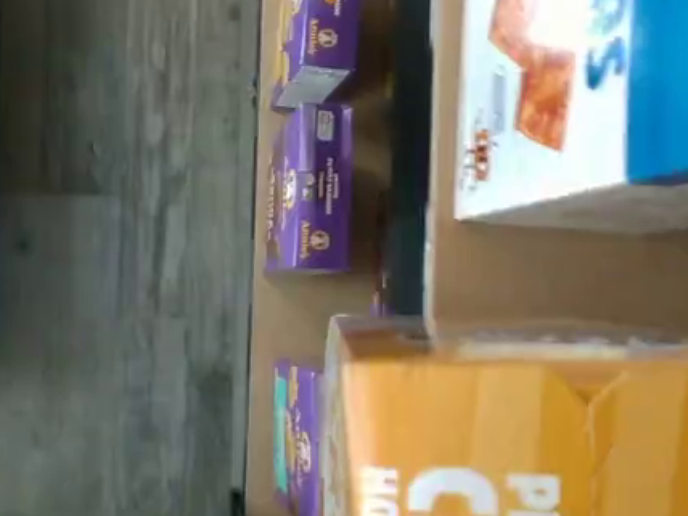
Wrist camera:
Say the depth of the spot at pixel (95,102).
Approximately 103.9 centimetres.
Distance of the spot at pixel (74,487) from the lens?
Maybe 101.7 centimetres.
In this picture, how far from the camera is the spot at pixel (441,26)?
Estimated at 35.7 centimetres.
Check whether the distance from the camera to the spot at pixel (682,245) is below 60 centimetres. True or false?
true
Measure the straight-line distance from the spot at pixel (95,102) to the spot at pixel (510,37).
I get 80.8 centimetres.
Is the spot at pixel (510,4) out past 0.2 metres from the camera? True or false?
true
